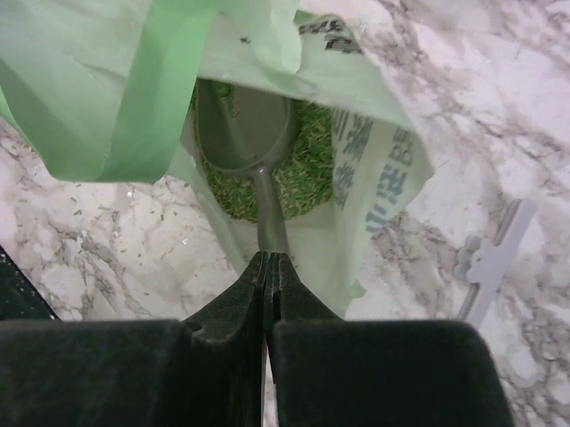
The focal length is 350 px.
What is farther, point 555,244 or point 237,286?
point 555,244

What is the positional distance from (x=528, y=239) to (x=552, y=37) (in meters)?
0.207

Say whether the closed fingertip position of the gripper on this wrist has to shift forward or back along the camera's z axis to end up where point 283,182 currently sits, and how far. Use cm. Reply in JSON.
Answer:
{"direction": "forward", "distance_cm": 17.8}

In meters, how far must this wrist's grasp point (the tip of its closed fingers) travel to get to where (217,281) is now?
0.236

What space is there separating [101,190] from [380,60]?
335 mm

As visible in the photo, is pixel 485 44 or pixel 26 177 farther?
pixel 26 177

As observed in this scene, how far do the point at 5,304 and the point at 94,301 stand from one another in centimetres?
10.7

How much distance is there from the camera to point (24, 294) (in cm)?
39.0

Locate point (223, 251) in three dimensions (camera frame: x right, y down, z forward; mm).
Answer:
(-67, 38, 371)

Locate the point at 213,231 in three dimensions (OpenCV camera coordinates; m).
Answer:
(-0.078, 0.018, 0.371)

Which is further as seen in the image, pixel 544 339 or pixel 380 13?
pixel 380 13

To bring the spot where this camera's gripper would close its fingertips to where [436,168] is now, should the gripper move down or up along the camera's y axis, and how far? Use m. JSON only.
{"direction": "up", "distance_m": 0.066}

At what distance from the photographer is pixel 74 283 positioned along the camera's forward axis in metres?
0.385

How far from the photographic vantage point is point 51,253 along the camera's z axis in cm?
38.9

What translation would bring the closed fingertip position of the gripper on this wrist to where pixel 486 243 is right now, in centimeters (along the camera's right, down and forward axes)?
(19.7, 0.9, 18.1)

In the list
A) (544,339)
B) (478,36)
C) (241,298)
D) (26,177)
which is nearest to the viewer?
(241,298)

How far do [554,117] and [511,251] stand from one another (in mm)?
142

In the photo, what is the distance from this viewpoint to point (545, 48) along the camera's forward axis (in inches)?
13.88

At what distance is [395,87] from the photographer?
364 millimetres

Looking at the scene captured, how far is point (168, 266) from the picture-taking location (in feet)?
1.234

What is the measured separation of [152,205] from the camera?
381 mm

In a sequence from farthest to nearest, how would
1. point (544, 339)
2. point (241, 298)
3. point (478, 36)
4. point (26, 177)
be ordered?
1. point (26, 177)
2. point (478, 36)
3. point (544, 339)
4. point (241, 298)

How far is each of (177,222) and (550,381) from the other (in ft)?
1.327

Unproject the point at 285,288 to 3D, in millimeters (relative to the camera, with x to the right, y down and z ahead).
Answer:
(0, 21, 100)

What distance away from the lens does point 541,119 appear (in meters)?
0.349

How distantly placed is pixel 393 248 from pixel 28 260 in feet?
1.319

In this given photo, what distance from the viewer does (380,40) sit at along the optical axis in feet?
1.208
